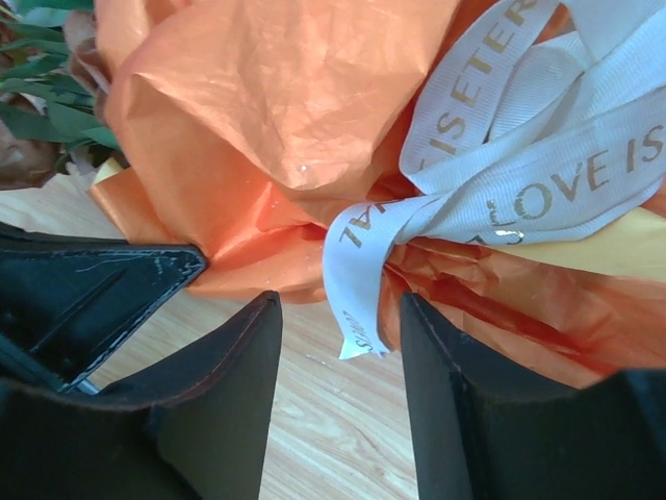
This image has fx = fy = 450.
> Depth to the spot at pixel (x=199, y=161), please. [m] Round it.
0.17 m
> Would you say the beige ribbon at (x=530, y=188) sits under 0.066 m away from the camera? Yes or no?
No
